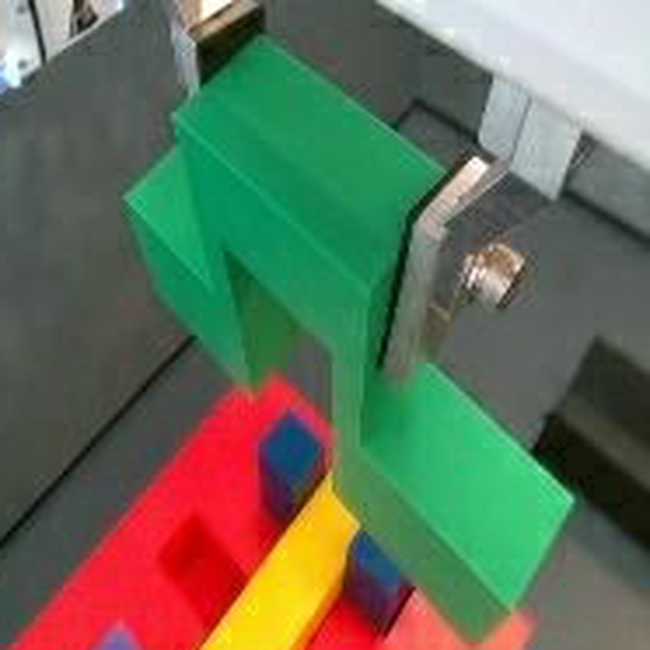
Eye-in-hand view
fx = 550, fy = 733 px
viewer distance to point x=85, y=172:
43.9 cm.
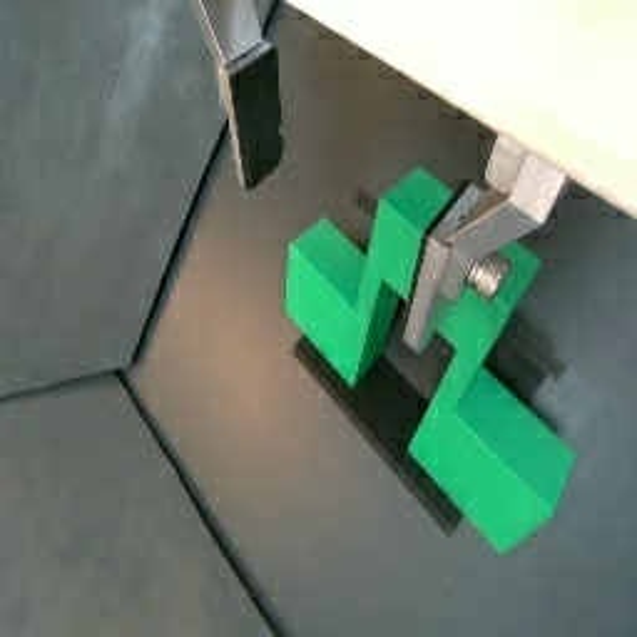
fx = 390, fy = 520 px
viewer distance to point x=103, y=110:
29.7 cm.
